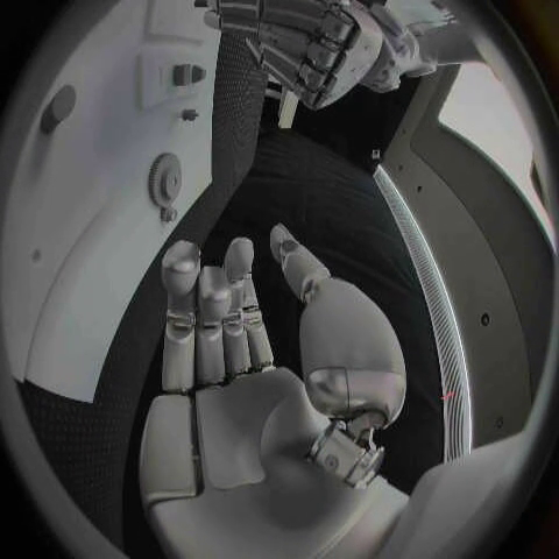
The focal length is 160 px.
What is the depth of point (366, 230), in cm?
129.5
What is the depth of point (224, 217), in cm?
90.8
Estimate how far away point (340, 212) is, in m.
1.299
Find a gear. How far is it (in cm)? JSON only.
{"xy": [165, 181], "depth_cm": 15.7}
